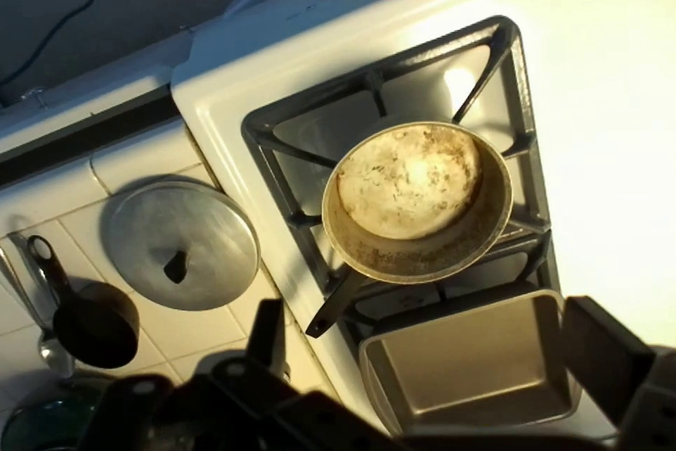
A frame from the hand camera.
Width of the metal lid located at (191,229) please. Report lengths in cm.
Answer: Roughly 15.8 centimeters.
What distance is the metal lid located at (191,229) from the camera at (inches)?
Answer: Roughly 20.4 inches.
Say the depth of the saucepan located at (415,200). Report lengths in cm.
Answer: Roughly 50.3 centimeters.
